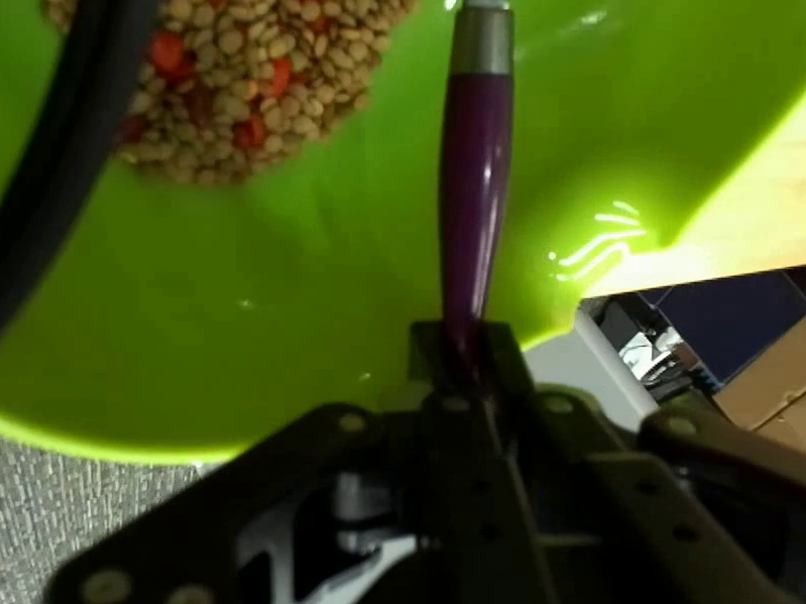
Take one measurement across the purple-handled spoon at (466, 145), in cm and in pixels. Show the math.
True size ≈ 1.4 cm
Edge pixels: (441, 144), (510, 149)
Size in pixels = √((510 - 441)² + (149 - 144)²) = 69 px
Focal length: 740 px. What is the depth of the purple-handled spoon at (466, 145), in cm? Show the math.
Depth = focal length · true size / size in pixels = 740 · 1.4 / 69 = 15.0 cm
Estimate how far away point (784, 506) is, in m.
0.104
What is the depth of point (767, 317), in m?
1.478
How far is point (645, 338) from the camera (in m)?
2.642
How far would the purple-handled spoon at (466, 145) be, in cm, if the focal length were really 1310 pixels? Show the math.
Depth = focal length · true size / size in pixels = 1310 · 1.4 / 69 = 26.6 cm
